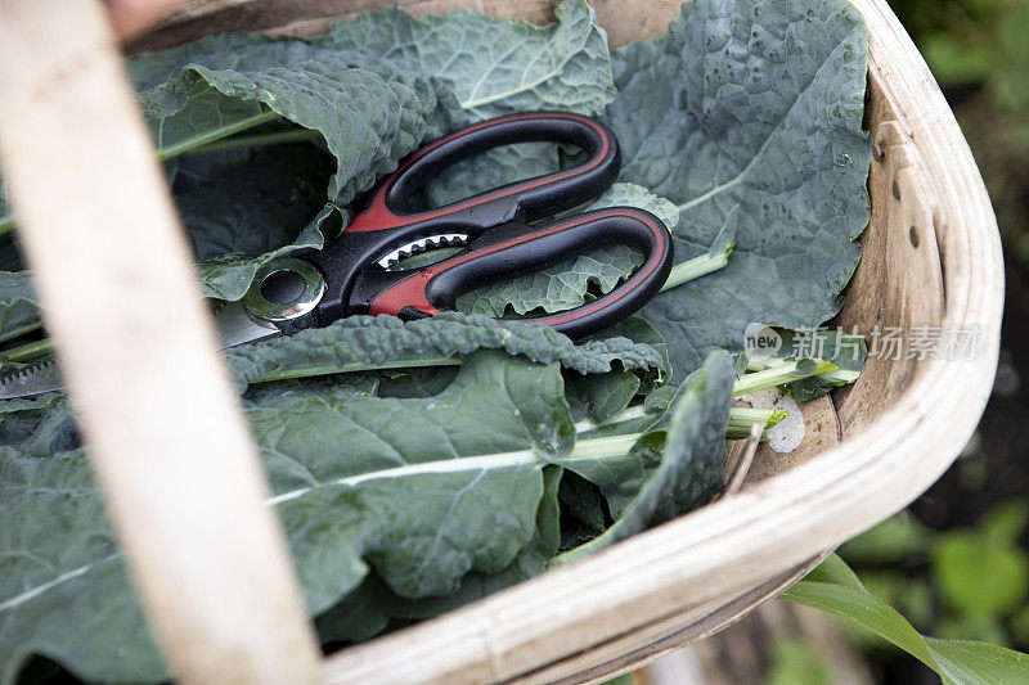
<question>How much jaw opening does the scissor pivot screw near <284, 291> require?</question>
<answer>~18 millimetres</answer>
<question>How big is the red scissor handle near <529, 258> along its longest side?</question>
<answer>~97 millimetres</answer>
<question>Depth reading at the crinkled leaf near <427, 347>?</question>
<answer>~342 millimetres</answer>
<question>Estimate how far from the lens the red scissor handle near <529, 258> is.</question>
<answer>~370 millimetres</answer>
